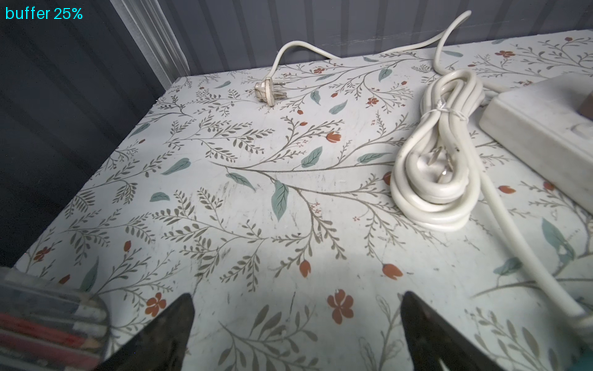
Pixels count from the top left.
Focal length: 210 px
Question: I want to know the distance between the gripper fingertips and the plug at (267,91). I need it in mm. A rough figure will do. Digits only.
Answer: 226

